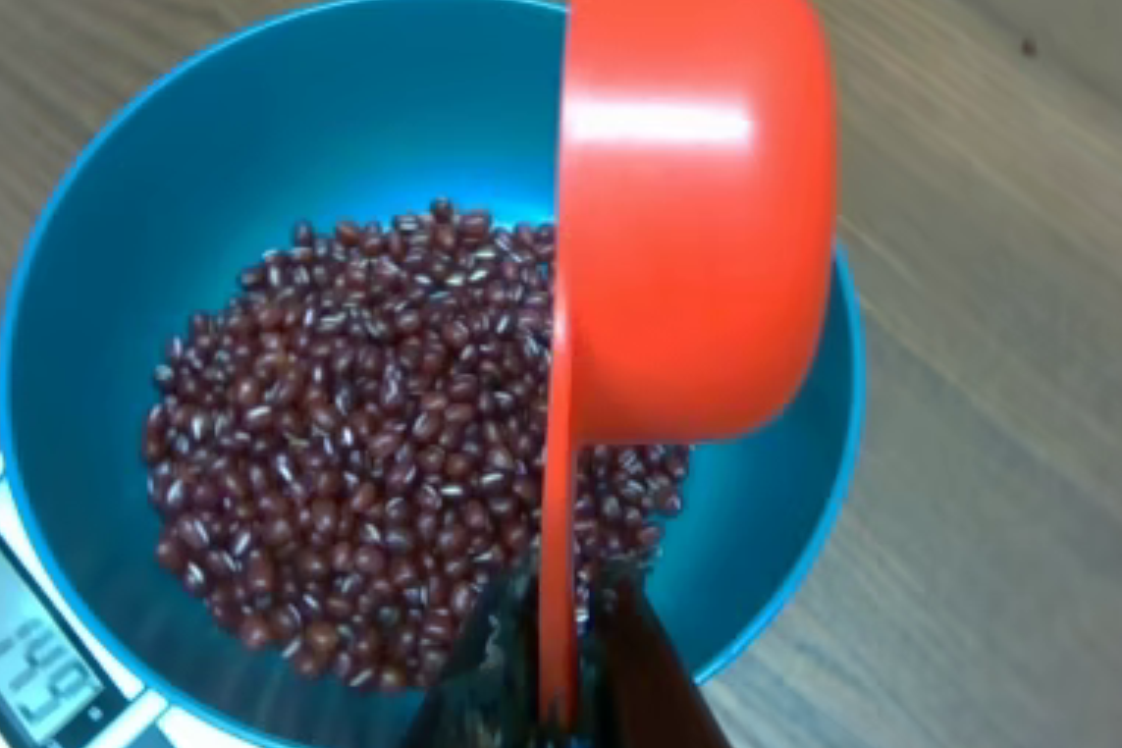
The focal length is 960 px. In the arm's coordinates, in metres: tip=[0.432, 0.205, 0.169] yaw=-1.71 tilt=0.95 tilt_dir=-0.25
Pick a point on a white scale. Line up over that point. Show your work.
White scale: at (10, 717)
Spot straight below the gripper: (480, 734)
Gap right in the image ≈ -0.110 m
Gap up in the image ≈ 0.000 m
Image right, in the arm's axes = (cos(yaw), sin(yaw)) = (cos(-1.71), sin(-1.71)) = (-0.139, -0.990)
Image up, in the arm's axes = (-sin(yaw), cos(yaw)) = (0.990, -0.139)
Move = gap right × image right + gap up × image up = -0.110 × (-0.139, -0.990) + 0.000 × (0.990, -0.139) = (0.015, 0.109) m
New position = tip + move = (0.432, 0.205) + (0.015, 0.109) = (0.447, 0.314) m
Length of the move = √(0.015² + 0.109²) = 0.110 m
Lined up before the move (within 0.02 m)? 0.110 ≥ 0.02, so no
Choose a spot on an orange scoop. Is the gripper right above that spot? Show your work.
Orange scoop: at (696, 160)
Spot straight below the gripper: (480, 734)
Gap right in the image ≈ 0.007 m
Gap up in the image ≈ 0.039 m
Image right, in the arm's axes = (cos(yaw), sin(yaw)) = (cos(-1.71), sin(-1.71)) = (-0.139, -0.990)
Image up, in the arm's axes = (-sin(yaw), cos(yaw)) = (0.990, -0.139)
Move = gap right × image right + gap up × image up = 0.007 × (-0.139, -0.990) + 0.039 × (0.990, -0.139) = (0.038, -0.012) m
New position = tip + move = (0.432, 0.205) + (0.038, -0.012) = (0.470, 0.193) m
Length of the move = √(0.038² + (-0.012)²) = 0.040 m
Lined up (within 0.02 m)? 0.040 ≥ 0.02, so no
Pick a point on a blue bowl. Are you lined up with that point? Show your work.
Blue bowl: at (369, 107)
Spot straight below the gripper: (480, 734)
Gap right in the image ≈ -0.042 m
Gap up in the image ≈ 0.140 m
Image right, in the arm's axes = (cos(yaw), sin(yaw)) = (cos(-1.71), sin(-1.71)) = (-0.139, -0.990)
Image up, in the arm's axes = (-sin(yaw), cos(yaw)) = (0.990, -0.139)
Move = gap right × image right + gap up × image up = -0.042 × (-0.139, -0.990) + 0.140 × (0.990, -0.139) = (0.144, 0.022) m
New position = tip + move = (0.432, 0.205) + (0.144, 0.022) = (0.576, 0.227) m
Length of the move = √(0.144² + 0.022²) = 0.146 m
Lined up (within 0.02 m)? 0.146 ≥ 0.02, so no
